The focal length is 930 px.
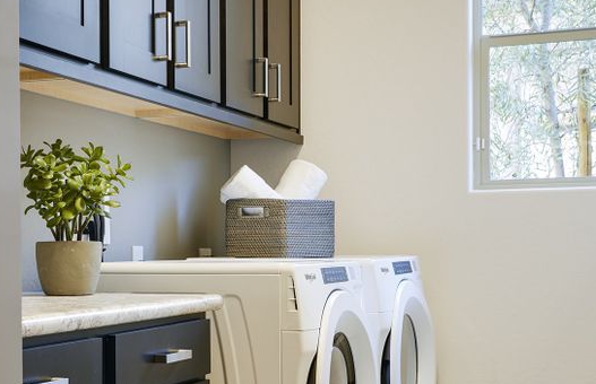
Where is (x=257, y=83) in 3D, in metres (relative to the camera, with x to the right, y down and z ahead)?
(-0.15, -0.40, 3.46)

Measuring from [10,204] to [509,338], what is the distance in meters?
2.87

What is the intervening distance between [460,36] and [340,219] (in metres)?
0.89

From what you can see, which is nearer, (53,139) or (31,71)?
(31,71)

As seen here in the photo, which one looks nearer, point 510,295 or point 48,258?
point 48,258

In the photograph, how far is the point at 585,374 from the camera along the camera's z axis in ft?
11.9

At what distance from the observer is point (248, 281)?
8.11 ft

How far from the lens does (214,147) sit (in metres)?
3.98

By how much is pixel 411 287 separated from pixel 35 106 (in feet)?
4.86

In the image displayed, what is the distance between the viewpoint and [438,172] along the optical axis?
382 centimetres

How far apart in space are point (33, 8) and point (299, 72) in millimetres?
2005

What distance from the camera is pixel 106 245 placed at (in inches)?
120

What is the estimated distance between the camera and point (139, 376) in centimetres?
202

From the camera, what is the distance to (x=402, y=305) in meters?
3.23

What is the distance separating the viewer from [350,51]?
3.96 metres

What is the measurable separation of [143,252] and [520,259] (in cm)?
149

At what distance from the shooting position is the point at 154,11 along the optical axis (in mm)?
2658

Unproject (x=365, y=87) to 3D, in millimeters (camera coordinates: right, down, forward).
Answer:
(282, -436, 3931)

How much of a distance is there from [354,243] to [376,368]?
1075 millimetres

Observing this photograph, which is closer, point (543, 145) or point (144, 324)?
point (144, 324)

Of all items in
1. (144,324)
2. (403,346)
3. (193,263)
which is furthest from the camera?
(403,346)

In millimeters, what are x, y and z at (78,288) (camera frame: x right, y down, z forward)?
(-553, 243, 2301)

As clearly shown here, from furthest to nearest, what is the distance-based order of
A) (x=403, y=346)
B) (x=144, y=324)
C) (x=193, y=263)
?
1. (x=403, y=346)
2. (x=193, y=263)
3. (x=144, y=324)
